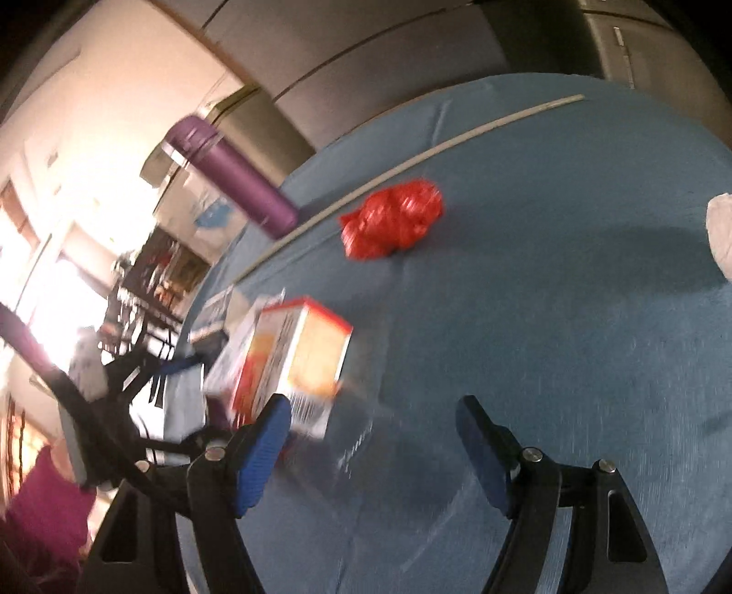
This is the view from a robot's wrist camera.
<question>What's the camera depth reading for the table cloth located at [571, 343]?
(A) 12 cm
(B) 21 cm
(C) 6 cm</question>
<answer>A</answer>
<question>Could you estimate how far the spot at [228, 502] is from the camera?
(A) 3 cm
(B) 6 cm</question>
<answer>B</answer>
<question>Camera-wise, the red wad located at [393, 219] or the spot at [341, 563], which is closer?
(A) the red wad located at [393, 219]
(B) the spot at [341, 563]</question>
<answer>B</answer>
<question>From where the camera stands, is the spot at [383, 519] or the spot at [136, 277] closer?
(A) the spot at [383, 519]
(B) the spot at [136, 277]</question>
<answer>A</answer>
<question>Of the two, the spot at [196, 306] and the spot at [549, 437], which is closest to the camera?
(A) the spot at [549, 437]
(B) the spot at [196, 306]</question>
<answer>A</answer>
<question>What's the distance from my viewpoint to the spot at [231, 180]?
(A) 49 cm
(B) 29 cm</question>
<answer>B</answer>
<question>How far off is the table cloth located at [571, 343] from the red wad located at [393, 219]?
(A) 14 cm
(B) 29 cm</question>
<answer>A</answer>
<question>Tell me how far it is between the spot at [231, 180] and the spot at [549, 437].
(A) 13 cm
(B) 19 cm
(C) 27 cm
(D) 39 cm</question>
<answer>D</answer>
